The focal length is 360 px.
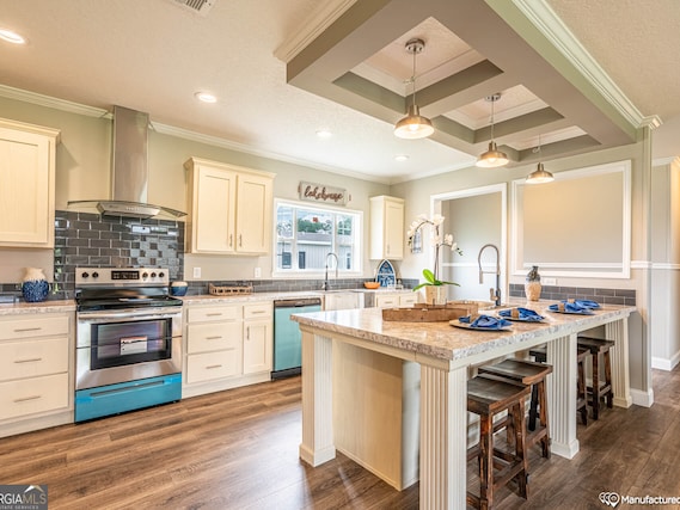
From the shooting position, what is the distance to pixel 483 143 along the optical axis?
363 centimetres

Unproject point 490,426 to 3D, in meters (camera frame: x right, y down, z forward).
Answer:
(0.73, 0.83, 1.74)

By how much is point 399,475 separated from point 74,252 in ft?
10.7

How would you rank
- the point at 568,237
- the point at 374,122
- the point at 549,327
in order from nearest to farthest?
the point at 549,327
the point at 374,122
the point at 568,237

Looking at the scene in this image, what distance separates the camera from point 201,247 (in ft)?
12.6

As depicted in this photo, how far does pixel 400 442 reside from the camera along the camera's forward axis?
2006 millimetres

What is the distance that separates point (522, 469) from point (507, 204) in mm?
3151

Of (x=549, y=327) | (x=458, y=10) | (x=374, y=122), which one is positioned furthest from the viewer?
(x=374, y=122)

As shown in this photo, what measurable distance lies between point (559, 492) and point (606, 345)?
1.63 meters

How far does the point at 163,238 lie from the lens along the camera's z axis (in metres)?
3.83

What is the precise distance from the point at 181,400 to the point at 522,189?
433 cm

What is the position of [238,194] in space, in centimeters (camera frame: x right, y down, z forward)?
(-111, -67, 404)

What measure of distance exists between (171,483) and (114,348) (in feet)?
4.62

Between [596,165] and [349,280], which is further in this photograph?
[349,280]

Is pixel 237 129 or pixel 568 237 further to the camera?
pixel 568 237

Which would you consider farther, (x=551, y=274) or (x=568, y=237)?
(x=568, y=237)

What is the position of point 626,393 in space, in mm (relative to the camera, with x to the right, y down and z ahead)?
(2615, 1263, 3217)

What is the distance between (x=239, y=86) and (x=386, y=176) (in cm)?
316

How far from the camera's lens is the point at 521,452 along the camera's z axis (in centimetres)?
194

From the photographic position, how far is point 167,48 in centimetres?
243

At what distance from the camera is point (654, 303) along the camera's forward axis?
14.4 feet

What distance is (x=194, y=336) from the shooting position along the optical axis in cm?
350

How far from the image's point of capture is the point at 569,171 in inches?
150
